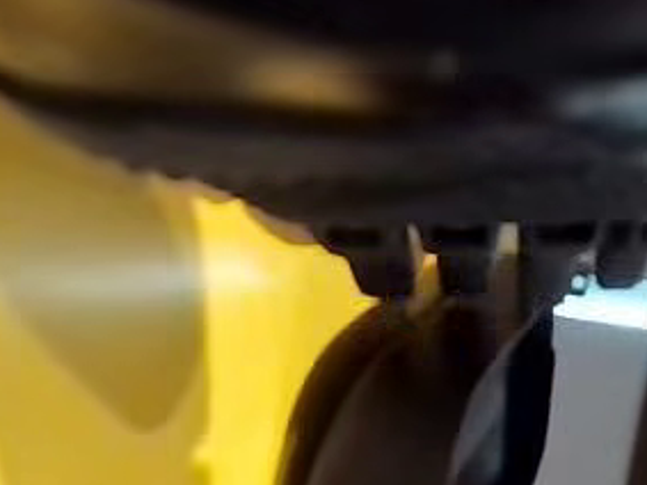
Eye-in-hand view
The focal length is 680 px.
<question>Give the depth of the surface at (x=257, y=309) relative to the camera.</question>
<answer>About 13.5cm</answer>
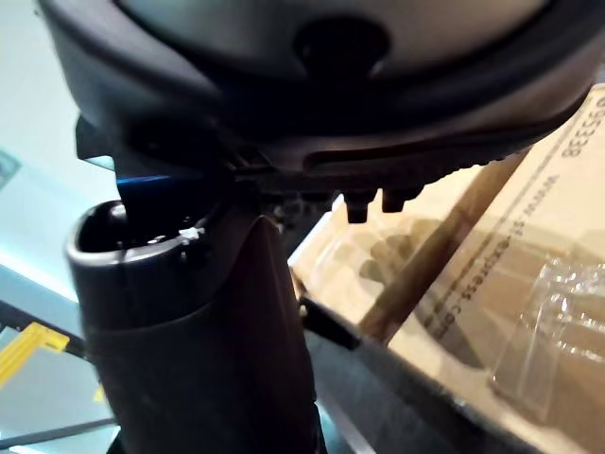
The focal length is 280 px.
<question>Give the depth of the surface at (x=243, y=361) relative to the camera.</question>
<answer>About 5.7cm</answer>
